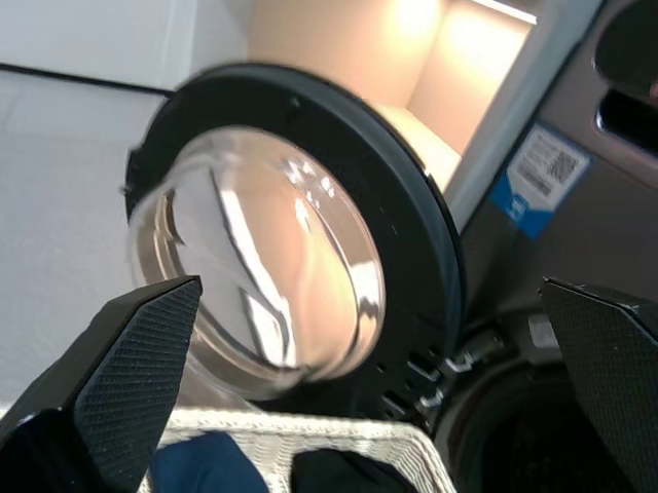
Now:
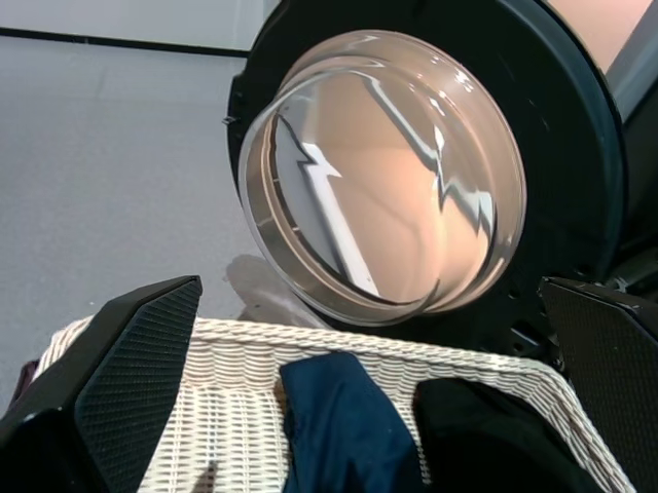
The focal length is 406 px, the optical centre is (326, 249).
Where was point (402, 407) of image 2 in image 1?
[280, 479]
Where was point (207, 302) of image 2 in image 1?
hidden
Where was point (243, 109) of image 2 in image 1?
[140, 177]
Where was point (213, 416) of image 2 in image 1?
out of view
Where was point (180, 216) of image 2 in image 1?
[85, 263]
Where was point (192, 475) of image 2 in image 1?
out of view
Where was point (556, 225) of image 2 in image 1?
[411, 312]
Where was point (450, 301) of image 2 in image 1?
[329, 372]
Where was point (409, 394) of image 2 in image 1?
[287, 467]
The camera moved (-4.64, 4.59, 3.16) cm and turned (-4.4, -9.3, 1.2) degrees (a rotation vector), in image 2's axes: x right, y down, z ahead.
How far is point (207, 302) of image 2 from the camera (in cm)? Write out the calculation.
Same point in image 1: hidden, so can't triangulate
Depth by eye ≈ 76.6 cm
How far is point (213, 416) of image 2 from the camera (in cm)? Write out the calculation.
Same point in image 1: out of view, so can't triangulate
Depth by eye ≈ 30.5 cm
